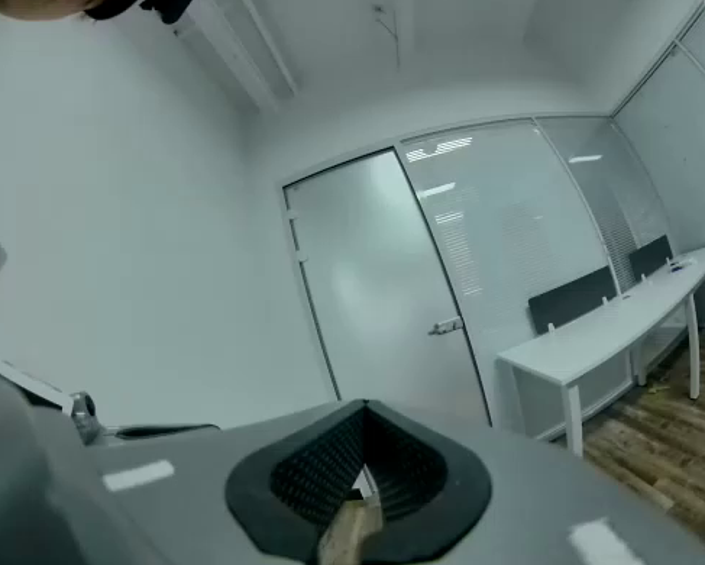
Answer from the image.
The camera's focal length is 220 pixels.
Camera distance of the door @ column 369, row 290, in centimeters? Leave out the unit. 128.8
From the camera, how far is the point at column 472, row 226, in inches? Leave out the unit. 48.0
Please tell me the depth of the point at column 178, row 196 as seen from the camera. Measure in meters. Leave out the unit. 0.930
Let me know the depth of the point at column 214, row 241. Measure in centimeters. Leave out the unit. 110.7
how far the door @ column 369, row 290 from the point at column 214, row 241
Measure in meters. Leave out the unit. 0.925
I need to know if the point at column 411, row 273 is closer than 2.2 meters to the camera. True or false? true
